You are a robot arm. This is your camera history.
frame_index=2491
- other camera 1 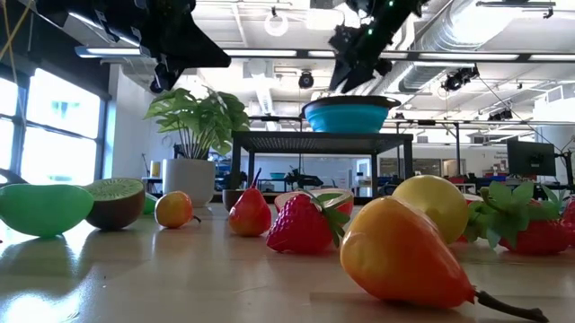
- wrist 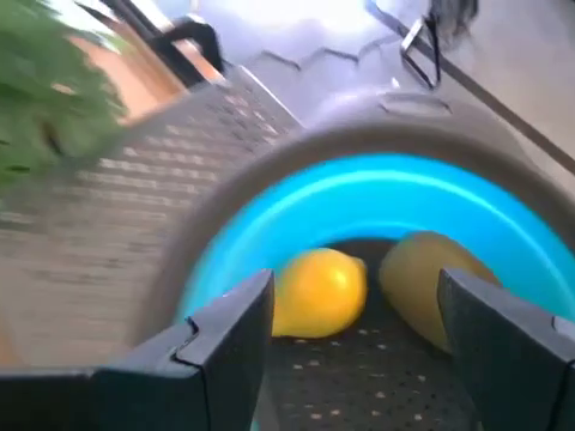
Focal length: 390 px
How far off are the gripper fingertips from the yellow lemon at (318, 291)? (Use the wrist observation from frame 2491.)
8.1 cm
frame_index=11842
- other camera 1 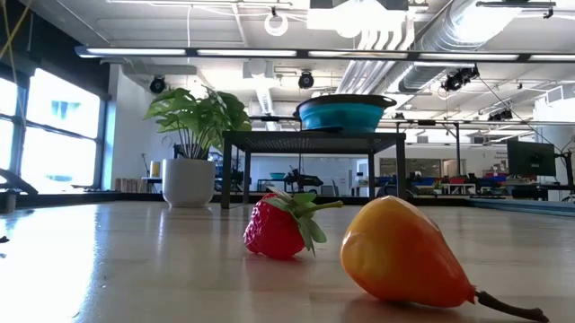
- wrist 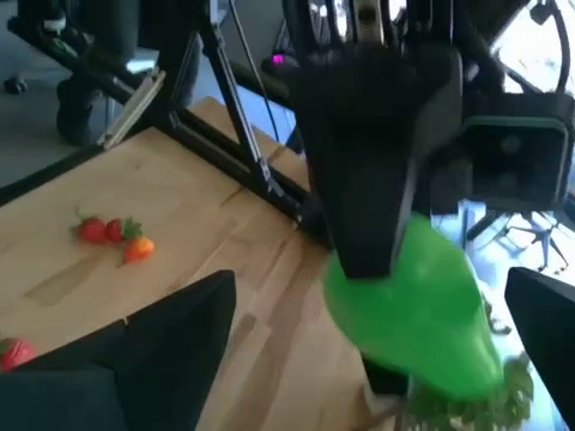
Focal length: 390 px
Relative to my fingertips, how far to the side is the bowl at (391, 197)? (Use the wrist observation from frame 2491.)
2.3 cm to the right
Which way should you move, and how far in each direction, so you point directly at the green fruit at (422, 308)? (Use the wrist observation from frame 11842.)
1.0 cm to the right; 0.1 cm down
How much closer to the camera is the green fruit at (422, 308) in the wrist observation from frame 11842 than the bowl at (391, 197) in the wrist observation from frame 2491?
10.8 cm
